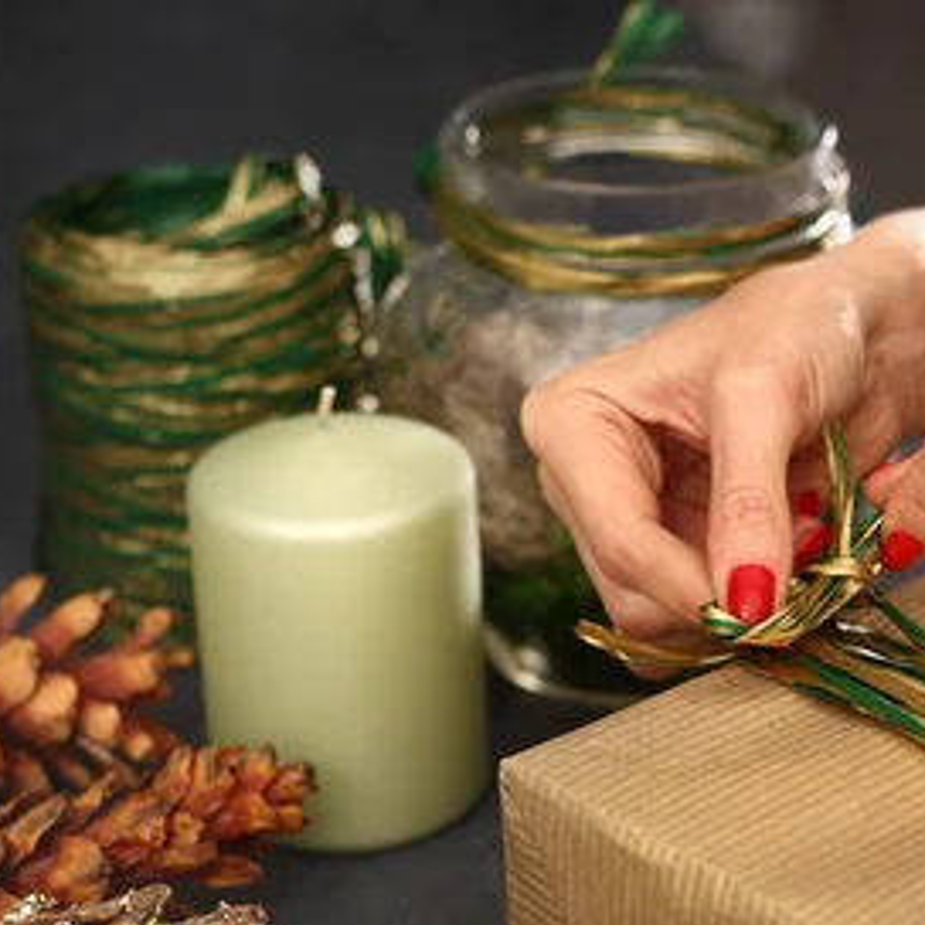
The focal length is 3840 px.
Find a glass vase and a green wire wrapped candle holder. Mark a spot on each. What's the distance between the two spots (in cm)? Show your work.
Glass vase: pixel (583, 287), depth ≈ 96.8 cm
Green wire wrapped candle holder: pixel (181, 345), depth ≈ 99.5 cm
Offset across the image ≈ 10.7 cm
Depth offset = 99.5 - 96.8 = 2.7 cm
Total distance = √(offset across the image² + depth offset²) = √(10.7² + 2.7²) = 11.0 cm
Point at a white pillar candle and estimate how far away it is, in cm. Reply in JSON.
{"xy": [345, 617], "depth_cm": 91.9}
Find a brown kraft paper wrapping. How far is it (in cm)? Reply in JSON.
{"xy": [885, 919], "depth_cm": 75.7}
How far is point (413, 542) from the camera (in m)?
0.921
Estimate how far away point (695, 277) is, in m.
0.971
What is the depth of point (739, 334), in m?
0.922
